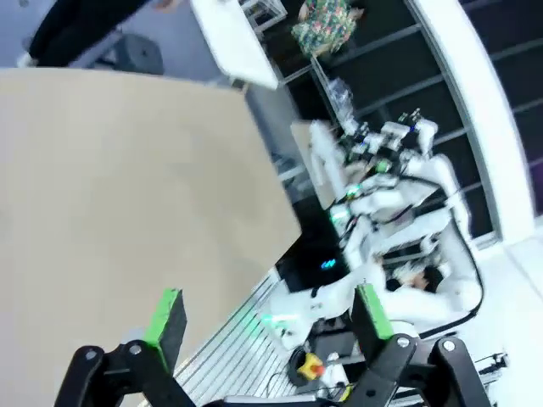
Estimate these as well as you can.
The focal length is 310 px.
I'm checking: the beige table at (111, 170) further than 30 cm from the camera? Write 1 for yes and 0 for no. 1
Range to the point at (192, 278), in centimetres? 59.4
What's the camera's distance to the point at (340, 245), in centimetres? 199.9
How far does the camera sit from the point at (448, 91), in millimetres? 3342
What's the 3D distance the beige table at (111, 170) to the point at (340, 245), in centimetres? 170.5
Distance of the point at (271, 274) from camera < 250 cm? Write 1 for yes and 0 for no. 1
